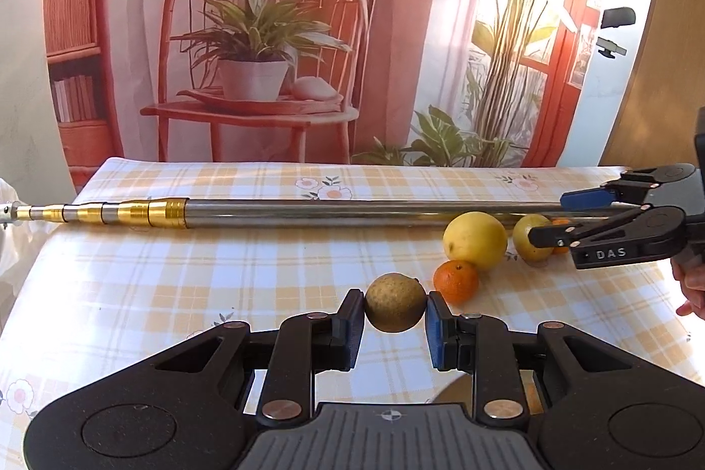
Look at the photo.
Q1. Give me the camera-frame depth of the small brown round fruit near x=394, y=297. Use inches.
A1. Somewhere near 5.2 inches.

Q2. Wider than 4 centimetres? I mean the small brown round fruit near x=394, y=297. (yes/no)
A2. No.

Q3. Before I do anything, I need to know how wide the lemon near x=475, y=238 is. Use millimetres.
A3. 59 millimetres or so.

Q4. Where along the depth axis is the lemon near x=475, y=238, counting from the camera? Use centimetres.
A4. Depth: 31.8 centimetres.

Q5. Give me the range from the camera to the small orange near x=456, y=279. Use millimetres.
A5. Maybe 297 millimetres.

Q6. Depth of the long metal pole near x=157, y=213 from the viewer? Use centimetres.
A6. 31.7 centimetres, roughly.

